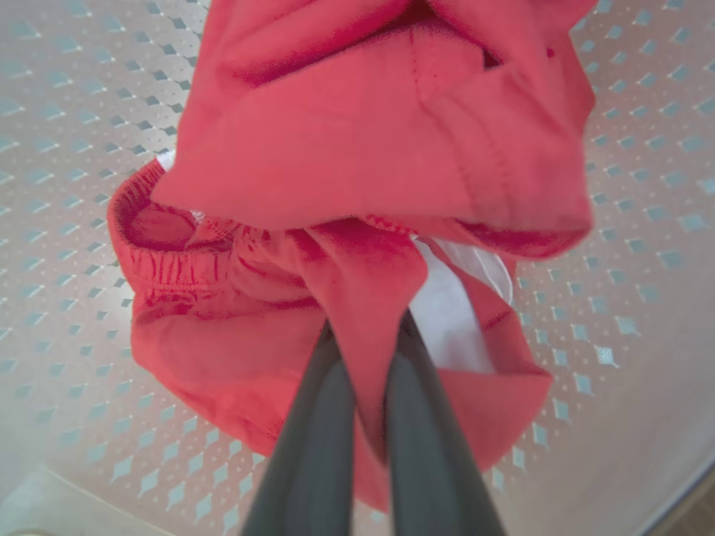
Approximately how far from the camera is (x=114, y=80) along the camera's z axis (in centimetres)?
16.3

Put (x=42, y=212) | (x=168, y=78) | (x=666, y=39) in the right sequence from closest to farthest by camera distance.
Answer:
1. (x=666, y=39)
2. (x=42, y=212)
3. (x=168, y=78)

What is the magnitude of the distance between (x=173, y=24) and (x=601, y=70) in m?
0.191

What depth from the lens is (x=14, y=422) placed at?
0.147 metres

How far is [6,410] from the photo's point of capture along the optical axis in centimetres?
14.6

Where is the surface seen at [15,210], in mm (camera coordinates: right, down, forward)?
(-141, -24, 151)

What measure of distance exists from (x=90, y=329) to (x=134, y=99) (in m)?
0.117

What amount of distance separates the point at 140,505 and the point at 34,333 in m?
0.090

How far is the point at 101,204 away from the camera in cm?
19.1

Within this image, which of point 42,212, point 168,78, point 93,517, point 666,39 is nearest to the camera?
point 666,39

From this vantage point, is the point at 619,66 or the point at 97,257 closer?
the point at 619,66

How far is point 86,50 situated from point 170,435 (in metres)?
0.171

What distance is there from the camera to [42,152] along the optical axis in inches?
5.94

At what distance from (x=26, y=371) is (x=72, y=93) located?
11.9cm

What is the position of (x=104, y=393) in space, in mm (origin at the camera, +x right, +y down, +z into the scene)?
(-119, 59, 176)

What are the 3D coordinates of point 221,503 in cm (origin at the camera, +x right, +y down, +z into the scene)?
(-5.7, 10.0, 15.8)

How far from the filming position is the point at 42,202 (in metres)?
0.161

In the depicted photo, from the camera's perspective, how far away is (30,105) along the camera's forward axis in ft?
0.451

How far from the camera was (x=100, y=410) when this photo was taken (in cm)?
17.0

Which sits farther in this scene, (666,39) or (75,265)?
(75,265)

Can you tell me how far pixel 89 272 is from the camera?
0.194 metres

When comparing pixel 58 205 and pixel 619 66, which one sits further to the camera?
pixel 58 205

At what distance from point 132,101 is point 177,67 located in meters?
0.029
